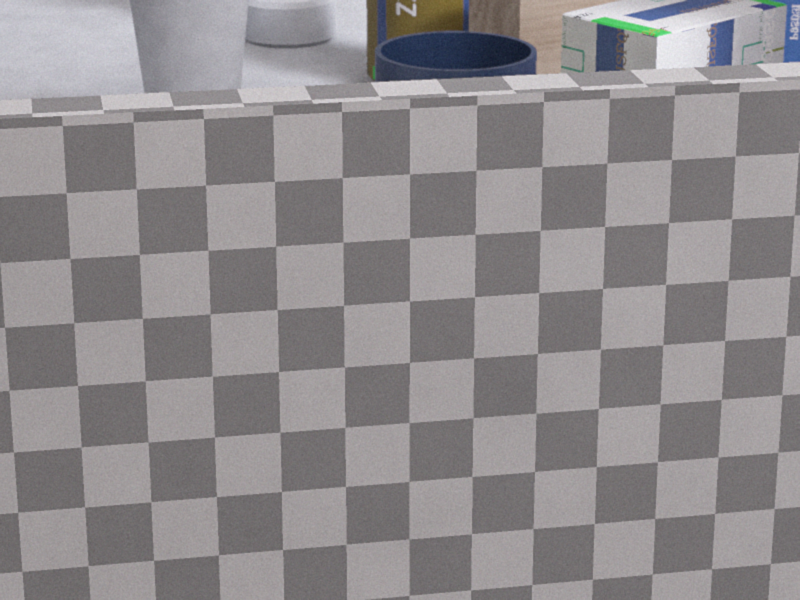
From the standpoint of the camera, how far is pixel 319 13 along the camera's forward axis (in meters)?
1.61

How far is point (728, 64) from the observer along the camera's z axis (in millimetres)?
1041

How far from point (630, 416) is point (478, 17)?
78.1 cm

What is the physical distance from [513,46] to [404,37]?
0.06 m

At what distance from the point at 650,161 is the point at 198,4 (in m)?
0.72

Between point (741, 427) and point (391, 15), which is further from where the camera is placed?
point (391, 15)

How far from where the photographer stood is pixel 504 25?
140.3 cm

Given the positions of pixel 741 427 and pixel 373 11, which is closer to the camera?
pixel 741 427

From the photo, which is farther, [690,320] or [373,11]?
[373,11]

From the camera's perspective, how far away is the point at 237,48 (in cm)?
135.6

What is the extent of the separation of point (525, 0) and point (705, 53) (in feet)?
1.22

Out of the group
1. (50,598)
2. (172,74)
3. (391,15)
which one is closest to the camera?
(50,598)

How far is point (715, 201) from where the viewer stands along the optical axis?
658 mm

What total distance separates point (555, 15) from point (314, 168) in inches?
31.25

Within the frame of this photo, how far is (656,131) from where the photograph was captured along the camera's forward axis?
2.122ft

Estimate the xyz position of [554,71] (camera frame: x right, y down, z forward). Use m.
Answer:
(0.102, -0.151, 1.415)

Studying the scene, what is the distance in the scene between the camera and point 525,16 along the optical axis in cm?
138.8

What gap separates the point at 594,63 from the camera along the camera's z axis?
3.389 feet

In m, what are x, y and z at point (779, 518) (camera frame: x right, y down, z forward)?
(0.124, 0.072, 0.702)

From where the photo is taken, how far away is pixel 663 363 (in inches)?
26.57

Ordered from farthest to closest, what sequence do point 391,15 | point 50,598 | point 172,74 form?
point 391,15 > point 172,74 > point 50,598

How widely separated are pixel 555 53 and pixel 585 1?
4.0 cm

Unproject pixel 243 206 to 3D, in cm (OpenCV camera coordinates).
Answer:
(-4.6, -2.8, 63.2)
